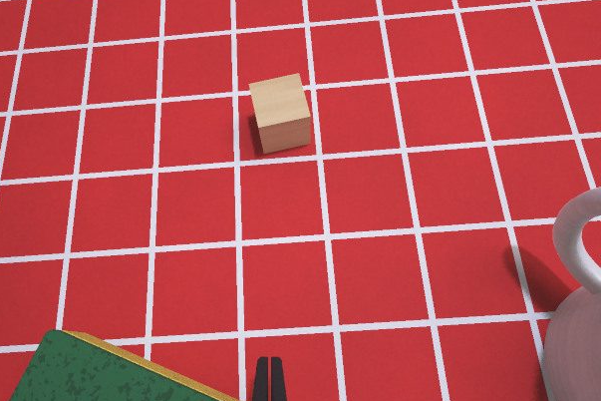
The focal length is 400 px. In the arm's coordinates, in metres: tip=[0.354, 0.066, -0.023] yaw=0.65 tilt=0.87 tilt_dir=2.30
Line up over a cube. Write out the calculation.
Cube: at (281, 113)
Spot straight below the gripper: (278, 360)
Offset right in the image ≈ 0.005 m
Offset up in the image ≈ 0.117 m
Image right, in the arm's axes = (cos(yaw), sin(yaw)) = (cos(0.65), sin(0.65)) = (0.796, 0.605)
Image up, in the arm's axes = (-sin(yaw), cos(yaw)) = (-0.605, 0.796)
Move = offset right × image right + offset up × image up = 0.005 × (0.796, 0.605) + 0.117 × (-0.605, 0.796) = (-0.067, 0.096) m
New position = tip + move = (0.354, 0.066) + (-0.067, 0.096) = (0.287, 0.162) m
Distance to move = √((-0.067)² + 0.096²) = 0.117 m
Lined up to begin with (within 0.02 m)? 0.117 ≥ 0.02, so no
